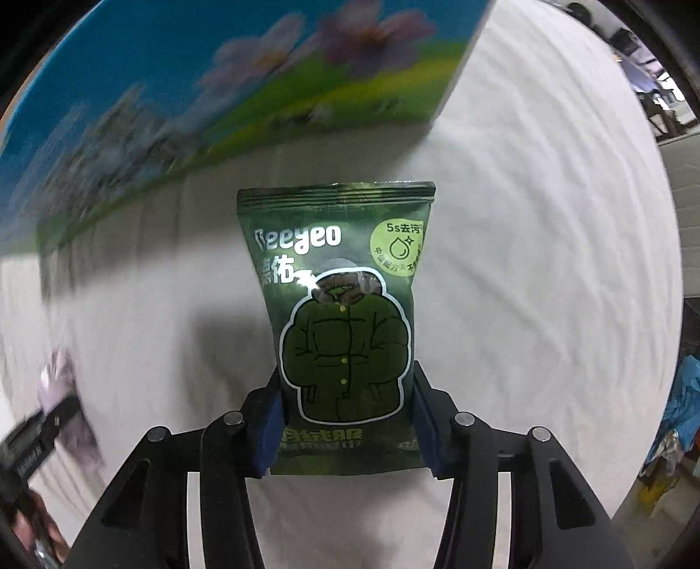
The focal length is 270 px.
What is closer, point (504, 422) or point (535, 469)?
point (535, 469)

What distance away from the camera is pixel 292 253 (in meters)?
0.090

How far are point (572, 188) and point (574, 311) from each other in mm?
68

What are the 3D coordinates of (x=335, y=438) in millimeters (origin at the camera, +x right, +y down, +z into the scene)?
(-6, 54, 90)

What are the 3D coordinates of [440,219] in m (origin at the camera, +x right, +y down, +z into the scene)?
(0.038, -0.031, 0.108)

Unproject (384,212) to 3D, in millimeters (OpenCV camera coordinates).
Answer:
(11, -28, 91)

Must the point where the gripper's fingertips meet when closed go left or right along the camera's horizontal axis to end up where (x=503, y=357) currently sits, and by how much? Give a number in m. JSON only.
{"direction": "right", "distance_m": 0.066}

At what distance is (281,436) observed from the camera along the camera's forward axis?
0.084 m

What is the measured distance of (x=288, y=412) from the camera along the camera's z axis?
0.089 m

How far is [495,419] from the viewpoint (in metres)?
0.104

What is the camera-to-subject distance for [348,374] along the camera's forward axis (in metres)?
0.088

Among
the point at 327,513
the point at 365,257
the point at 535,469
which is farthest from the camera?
the point at 327,513

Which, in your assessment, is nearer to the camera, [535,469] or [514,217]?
[535,469]

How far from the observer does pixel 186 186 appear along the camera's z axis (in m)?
0.119

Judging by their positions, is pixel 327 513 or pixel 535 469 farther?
pixel 327 513

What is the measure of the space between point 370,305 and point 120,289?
0.158 m

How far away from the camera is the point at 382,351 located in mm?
89

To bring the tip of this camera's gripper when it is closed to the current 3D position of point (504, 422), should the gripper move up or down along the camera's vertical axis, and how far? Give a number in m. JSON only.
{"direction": "down", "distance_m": 0.026}

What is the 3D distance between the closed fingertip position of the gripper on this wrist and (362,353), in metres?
0.044

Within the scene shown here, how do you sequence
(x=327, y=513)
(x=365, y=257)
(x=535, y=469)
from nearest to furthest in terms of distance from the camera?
(x=535, y=469) → (x=365, y=257) → (x=327, y=513)

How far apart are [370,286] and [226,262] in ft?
0.246

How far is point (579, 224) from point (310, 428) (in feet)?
0.529

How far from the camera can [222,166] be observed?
0.118 meters

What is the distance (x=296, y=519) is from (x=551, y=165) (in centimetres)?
24.8

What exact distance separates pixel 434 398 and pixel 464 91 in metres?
0.152

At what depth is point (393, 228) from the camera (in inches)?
3.59

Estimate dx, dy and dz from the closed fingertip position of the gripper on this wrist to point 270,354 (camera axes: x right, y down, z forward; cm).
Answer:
(-3.8, -0.8, -1.3)
